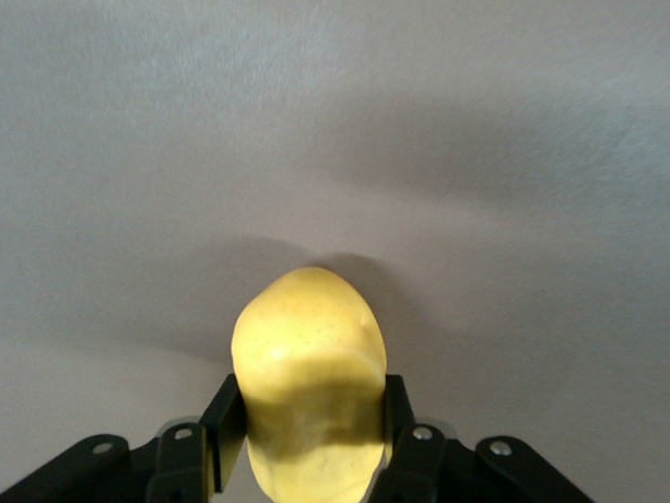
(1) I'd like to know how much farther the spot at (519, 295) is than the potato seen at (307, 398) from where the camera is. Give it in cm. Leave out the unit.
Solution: 3.2
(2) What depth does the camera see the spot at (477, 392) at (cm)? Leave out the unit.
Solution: 18.3
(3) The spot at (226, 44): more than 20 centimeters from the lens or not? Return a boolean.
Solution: False
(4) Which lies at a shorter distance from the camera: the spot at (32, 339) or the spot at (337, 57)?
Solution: spot at (337, 57)
